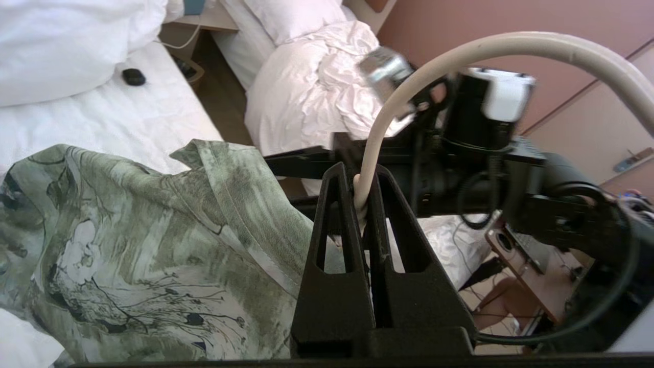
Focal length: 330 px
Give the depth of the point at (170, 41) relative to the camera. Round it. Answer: about 5 ft
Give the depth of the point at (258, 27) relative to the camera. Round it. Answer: about 5 ft
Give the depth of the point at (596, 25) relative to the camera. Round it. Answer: about 6 ft
